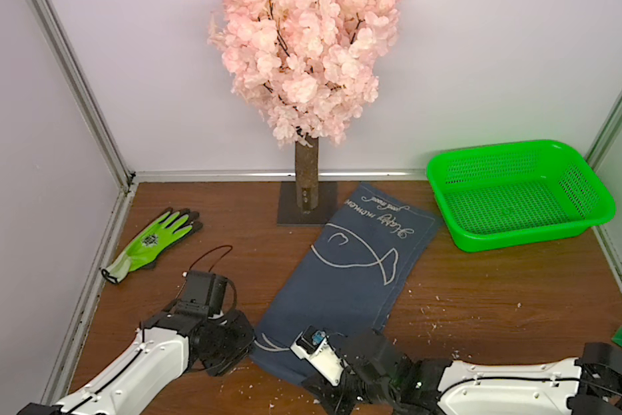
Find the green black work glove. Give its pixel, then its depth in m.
(176, 224), 1.115 m
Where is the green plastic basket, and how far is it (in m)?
(514, 194), 1.190 m
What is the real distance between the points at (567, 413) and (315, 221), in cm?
74.4
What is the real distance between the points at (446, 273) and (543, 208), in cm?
31.8
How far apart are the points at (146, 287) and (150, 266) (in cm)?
4.8
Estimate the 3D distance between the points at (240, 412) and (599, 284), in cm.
79.9
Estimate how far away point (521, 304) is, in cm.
99.8
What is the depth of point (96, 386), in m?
0.499
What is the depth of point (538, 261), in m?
1.078
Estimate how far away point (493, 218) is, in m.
1.140
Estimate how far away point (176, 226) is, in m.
1.112
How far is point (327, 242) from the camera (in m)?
1.098
